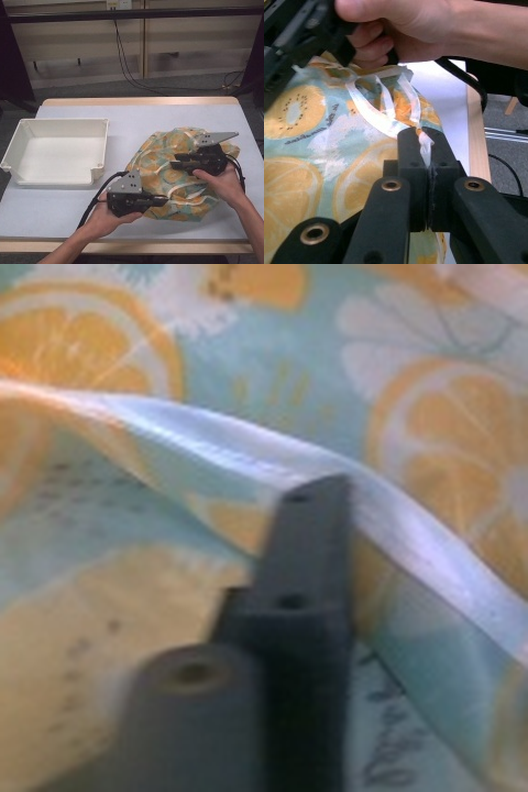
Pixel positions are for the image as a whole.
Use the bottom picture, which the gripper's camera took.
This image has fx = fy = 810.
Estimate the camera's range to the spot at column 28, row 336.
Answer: 0.161 m
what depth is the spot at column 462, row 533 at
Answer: 0.114 m
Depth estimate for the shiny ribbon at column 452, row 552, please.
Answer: 0.105 m
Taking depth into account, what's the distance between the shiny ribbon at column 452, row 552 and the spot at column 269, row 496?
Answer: 0.026 m
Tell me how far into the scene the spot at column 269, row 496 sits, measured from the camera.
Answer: 0.112 m
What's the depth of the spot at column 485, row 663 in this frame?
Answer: 0.094 m
